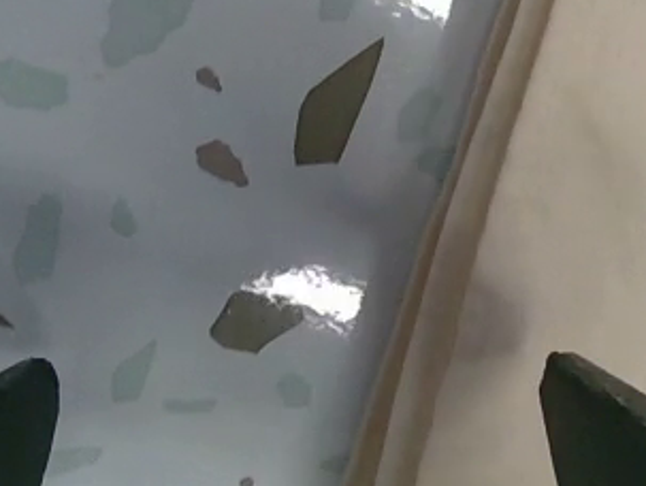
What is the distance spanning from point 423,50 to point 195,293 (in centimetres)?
6.4

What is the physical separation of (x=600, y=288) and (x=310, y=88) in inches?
3.00

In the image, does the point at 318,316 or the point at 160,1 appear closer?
the point at 160,1

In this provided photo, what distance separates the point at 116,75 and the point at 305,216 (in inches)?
1.72

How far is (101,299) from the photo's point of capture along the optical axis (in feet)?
0.526

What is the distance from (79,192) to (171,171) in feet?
0.055

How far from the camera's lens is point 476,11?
151 millimetres

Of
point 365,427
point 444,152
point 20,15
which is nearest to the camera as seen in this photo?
point 20,15

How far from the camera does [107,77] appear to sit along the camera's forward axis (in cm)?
14.4

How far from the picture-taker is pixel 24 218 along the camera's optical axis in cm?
15.1

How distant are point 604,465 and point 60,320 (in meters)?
0.101

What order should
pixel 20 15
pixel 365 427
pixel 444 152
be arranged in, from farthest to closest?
pixel 365 427, pixel 444 152, pixel 20 15

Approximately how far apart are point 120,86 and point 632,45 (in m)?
0.096

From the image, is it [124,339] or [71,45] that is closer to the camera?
[71,45]

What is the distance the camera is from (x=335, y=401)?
0.180 m

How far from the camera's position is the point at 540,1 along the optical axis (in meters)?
0.150

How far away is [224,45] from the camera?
14.5 cm

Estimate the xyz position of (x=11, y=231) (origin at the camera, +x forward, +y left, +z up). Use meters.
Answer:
(0.152, 0.056, 0.002)

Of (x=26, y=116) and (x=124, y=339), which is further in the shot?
(x=124, y=339)

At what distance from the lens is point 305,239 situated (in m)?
0.163

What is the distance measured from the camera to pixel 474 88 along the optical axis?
15.7 cm

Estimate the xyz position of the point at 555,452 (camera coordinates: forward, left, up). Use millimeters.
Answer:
(139, -39, -35)

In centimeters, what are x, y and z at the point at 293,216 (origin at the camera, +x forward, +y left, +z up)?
(16.1, 0.6, 0.5)
